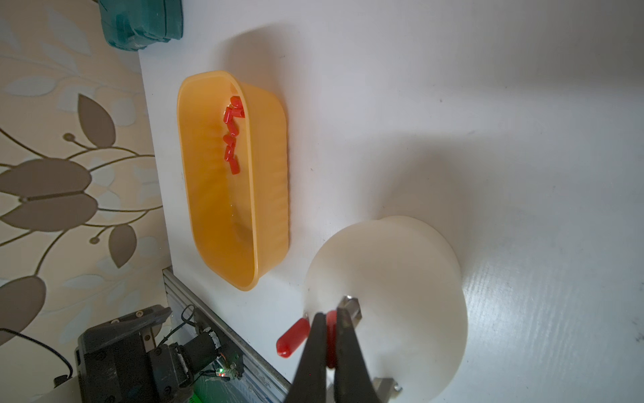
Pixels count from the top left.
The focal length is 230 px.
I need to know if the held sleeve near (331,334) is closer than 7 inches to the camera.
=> Yes.
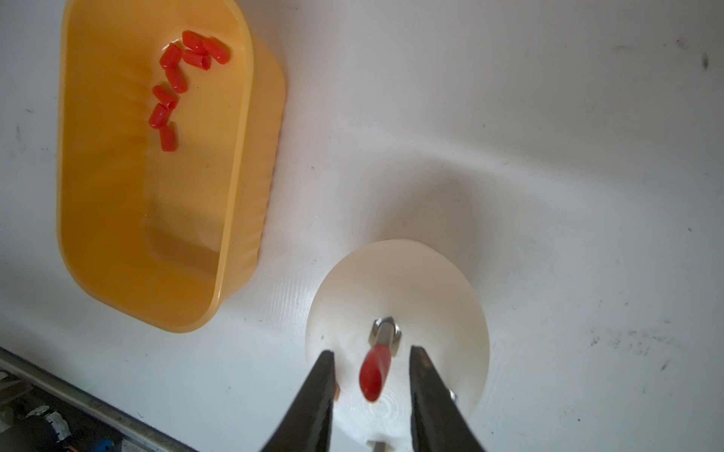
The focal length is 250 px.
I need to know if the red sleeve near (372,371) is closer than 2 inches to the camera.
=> No.
